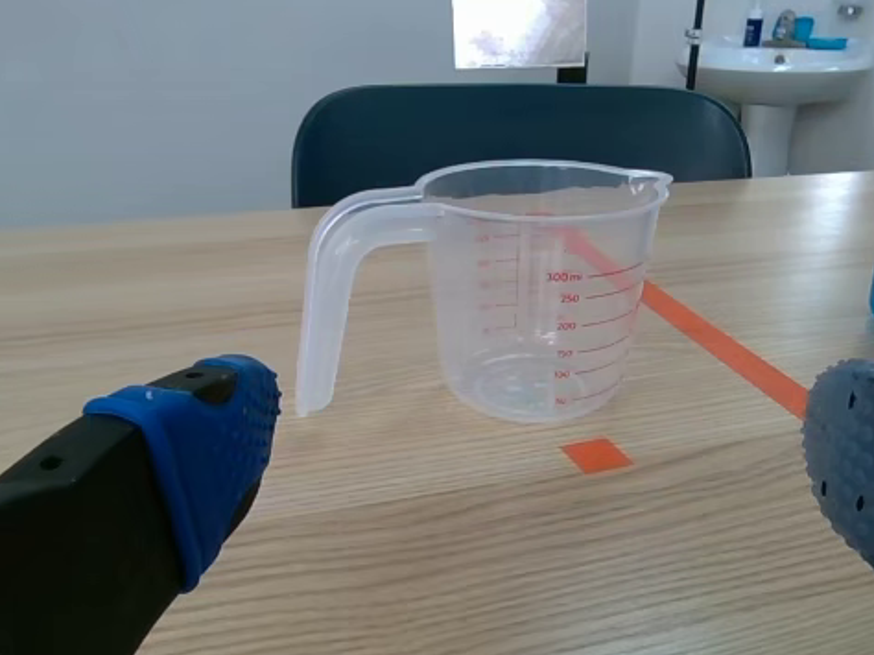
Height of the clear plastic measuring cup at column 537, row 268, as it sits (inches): 3.5
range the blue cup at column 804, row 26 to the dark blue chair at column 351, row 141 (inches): 89.2
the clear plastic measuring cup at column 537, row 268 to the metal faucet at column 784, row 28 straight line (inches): 101.9
